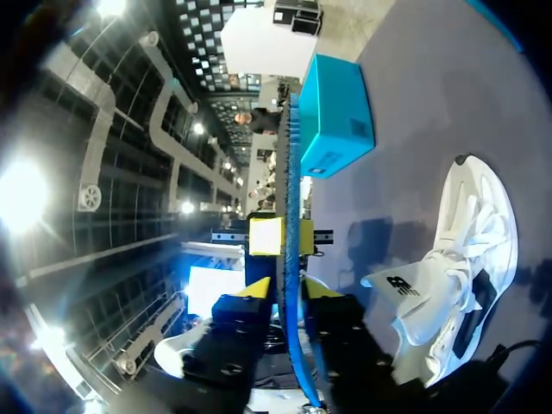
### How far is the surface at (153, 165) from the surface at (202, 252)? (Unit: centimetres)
383

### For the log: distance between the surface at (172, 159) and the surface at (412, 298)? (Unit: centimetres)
749

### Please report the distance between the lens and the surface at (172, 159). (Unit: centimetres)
573

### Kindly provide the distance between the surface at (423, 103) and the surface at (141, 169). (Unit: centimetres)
651

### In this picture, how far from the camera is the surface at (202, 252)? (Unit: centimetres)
656

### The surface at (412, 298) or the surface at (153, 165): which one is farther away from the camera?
surface at (153, 165)

